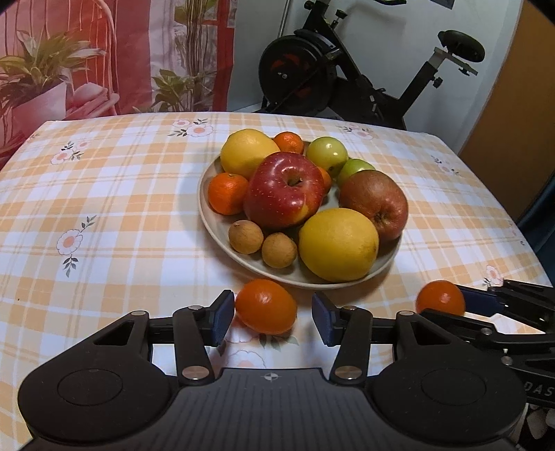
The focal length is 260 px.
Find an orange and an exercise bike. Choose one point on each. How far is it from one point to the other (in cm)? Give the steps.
Orange: at (264, 306), depth: about 15.6 cm
Exercise bike: at (299, 80), depth: about 114.2 cm
Gap across the image: about 83.9 cm
Depth gap = 114.2 - 15.6 = 98.6 cm
Distance = sqrt(gap across the image^2 + depth gap^2) = sqrt(83.9^2 + 98.6^2) = 129.5 cm
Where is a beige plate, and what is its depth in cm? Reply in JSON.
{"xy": [212, 224], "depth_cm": 21.0}
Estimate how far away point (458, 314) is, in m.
0.13
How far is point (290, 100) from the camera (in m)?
1.26
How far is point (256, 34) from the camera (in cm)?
113.0
